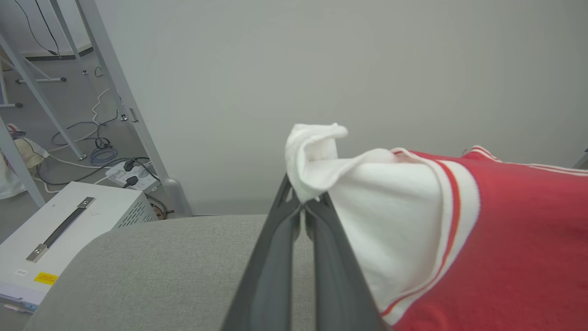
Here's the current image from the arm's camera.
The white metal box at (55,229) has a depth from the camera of 21.7 inches.
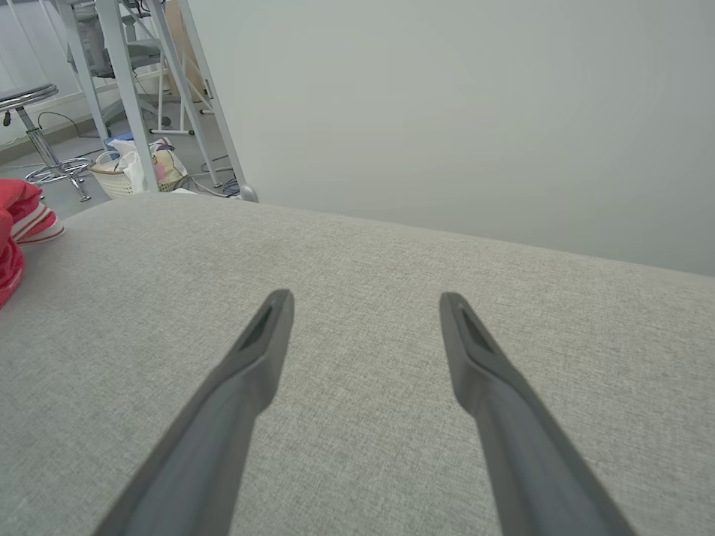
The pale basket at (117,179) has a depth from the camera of 54.0 inches.
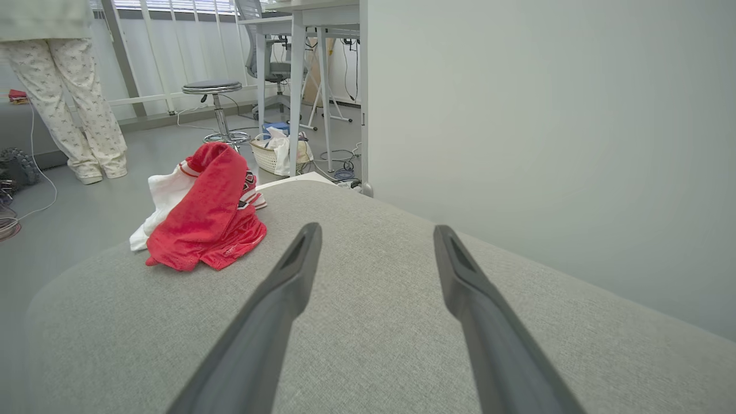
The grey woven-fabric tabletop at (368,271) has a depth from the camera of 14.1 inches.
